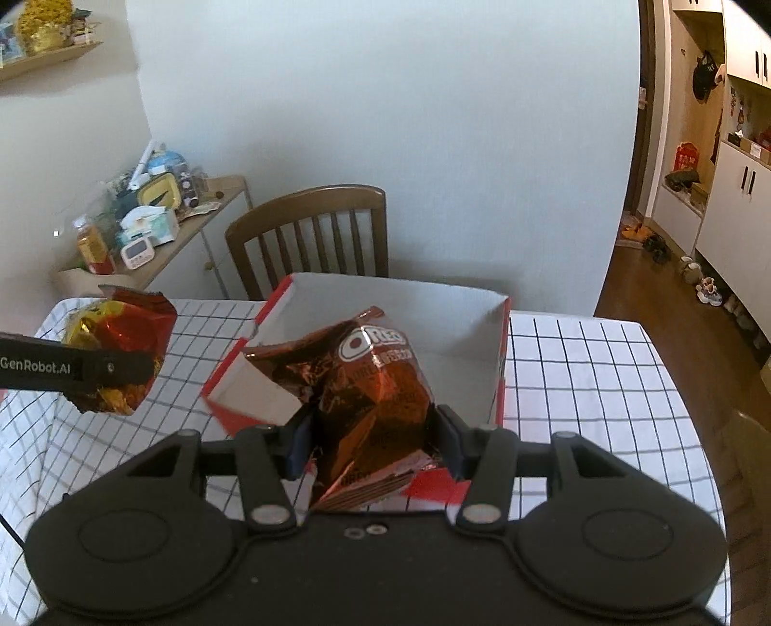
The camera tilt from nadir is 50 deg.
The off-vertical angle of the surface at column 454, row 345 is 4 deg.
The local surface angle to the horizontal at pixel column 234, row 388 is 89 deg.
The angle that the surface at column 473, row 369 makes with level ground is 3 deg.
